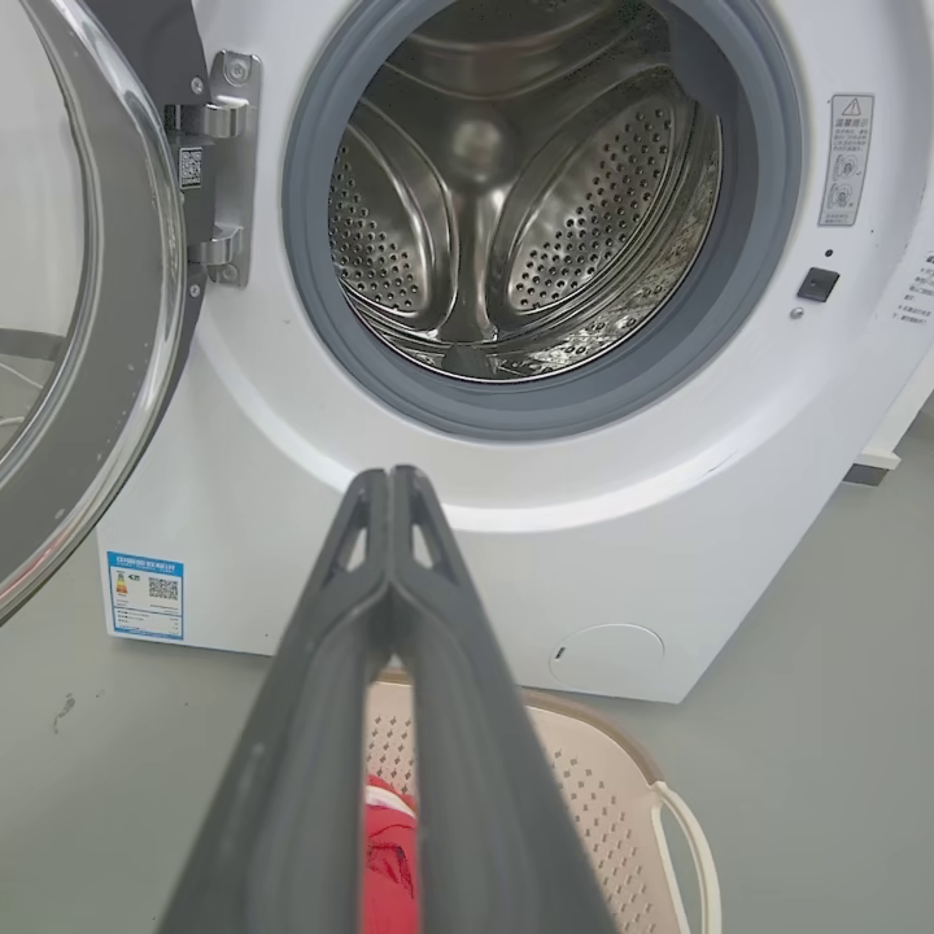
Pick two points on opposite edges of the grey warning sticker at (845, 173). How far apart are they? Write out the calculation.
Actual span ~ 8.0 cm
Edge pixels: (840, 225), (853, 95)
Span in pixels = sqrt((853 - 840)**2 + (225 - 95)**2) = 131 px
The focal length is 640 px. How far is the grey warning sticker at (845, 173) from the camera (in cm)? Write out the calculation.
Distance = focal length * actual span / span in pixels = 640 * 8.0 / 131 = 39.1 cm
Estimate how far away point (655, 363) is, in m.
0.48
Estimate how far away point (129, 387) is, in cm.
30.4
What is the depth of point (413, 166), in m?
0.75
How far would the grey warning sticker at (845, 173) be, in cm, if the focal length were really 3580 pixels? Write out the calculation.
Distance = focal length * actual span / span in pixels = 3580 * 8.0 / 131 = 218.6 cm
